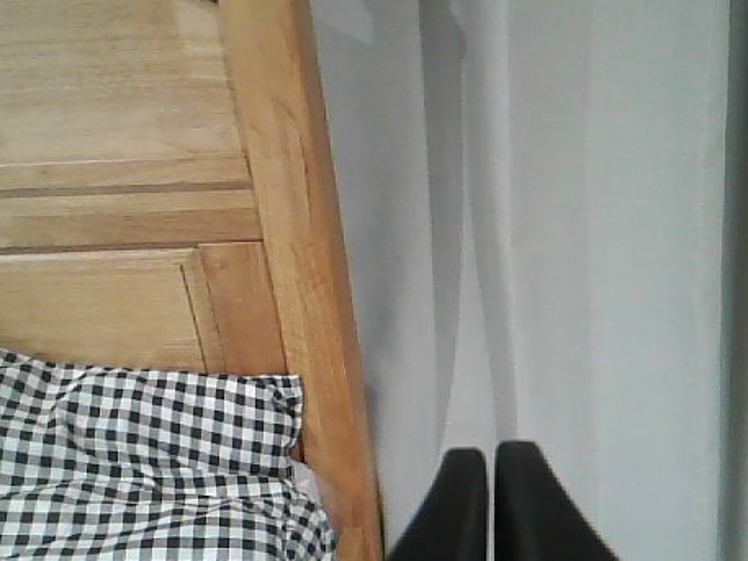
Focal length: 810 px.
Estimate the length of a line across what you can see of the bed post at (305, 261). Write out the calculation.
Physical size ≈ 7.2 cm
Endpoints: (269, 267), (344, 255)
Apparent size = √((344 − 269)² + (267 − 255)²) = 76 px
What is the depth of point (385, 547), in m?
0.984
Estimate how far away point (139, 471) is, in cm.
78.2
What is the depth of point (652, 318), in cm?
89.6
